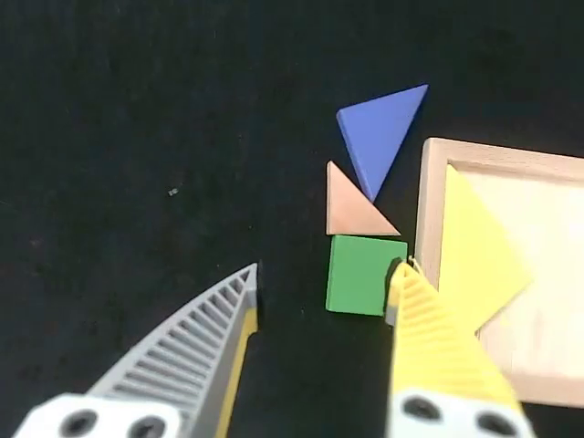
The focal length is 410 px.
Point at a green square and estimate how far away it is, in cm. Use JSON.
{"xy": [360, 274], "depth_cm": 19.1}
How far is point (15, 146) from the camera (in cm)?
18.9
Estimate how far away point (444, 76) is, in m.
0.212
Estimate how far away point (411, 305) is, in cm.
11.2
